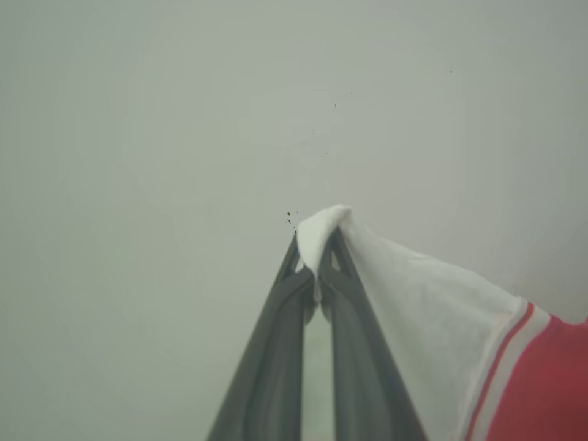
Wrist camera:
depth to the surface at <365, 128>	16 inches.
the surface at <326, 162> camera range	15 inches.
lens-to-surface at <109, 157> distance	15 inches.
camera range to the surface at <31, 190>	15 inches.
